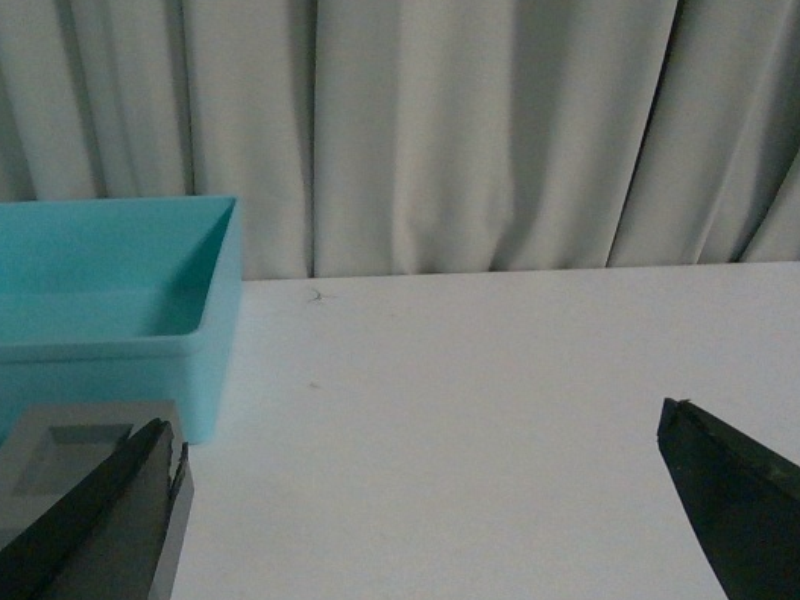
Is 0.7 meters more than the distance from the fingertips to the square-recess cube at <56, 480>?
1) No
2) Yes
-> 2
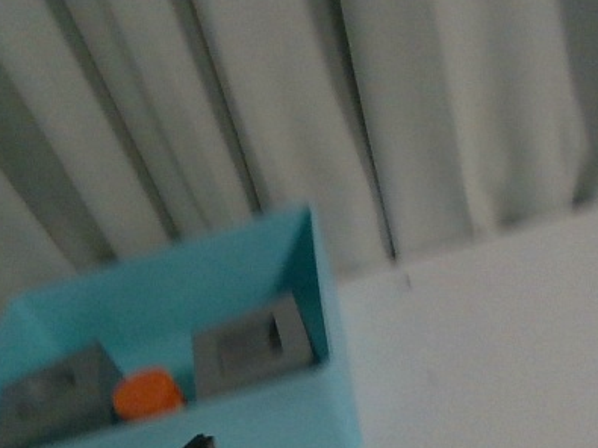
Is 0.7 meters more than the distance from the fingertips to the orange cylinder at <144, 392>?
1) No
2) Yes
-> 2
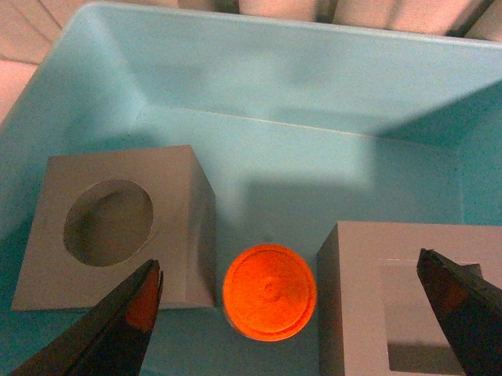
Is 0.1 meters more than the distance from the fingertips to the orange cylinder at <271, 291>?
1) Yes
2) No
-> 1
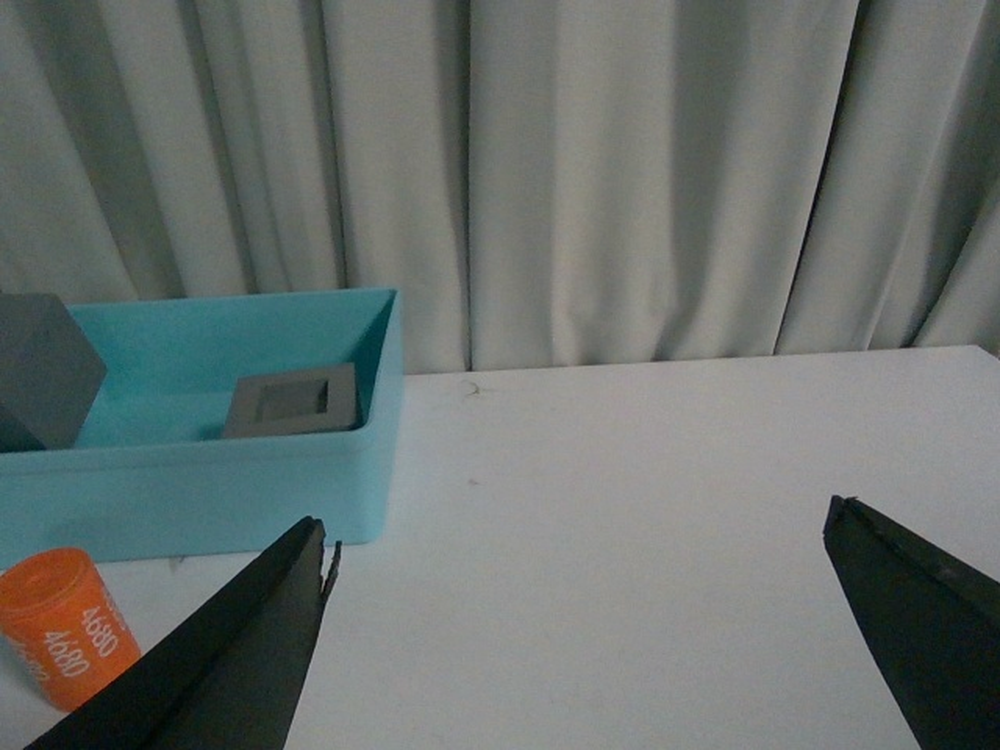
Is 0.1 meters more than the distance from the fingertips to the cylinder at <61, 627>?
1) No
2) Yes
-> 1
